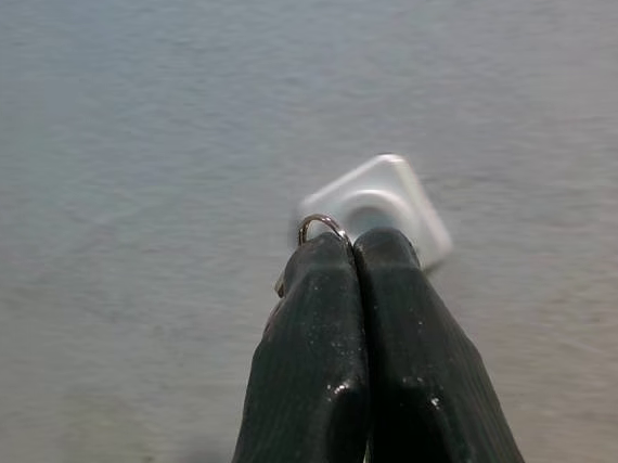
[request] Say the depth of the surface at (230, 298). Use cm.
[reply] I'd say 17.6 cm.
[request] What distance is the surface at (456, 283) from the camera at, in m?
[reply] Depth: 0.147 m.
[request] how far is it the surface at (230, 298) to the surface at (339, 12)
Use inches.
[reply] I'd say 4.4 in.
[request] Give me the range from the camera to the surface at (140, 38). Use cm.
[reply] Somewhere near 16.5 cm.
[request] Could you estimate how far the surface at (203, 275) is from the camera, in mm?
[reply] Depth: 178 mm.
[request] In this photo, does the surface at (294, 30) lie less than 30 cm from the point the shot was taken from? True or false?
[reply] true
